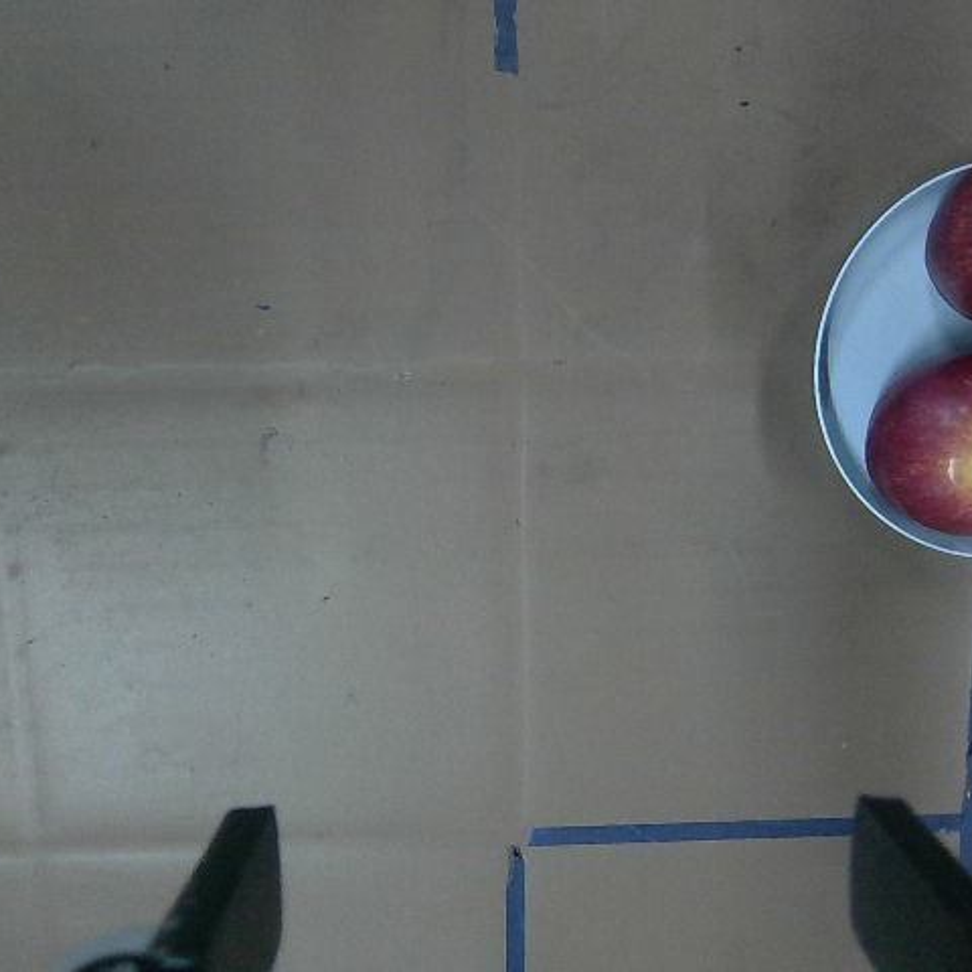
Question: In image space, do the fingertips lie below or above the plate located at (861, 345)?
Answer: The fingertips appear below the plate located at (861, 345) in the picture.

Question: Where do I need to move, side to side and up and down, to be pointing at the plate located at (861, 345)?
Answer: Approximately 16 centimetres to the right and 10 centimetres up.

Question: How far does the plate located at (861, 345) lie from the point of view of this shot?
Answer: 44 centimetres.

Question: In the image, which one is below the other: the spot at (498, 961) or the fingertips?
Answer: The spot at (498, 961) appears below the fingertips in the image.

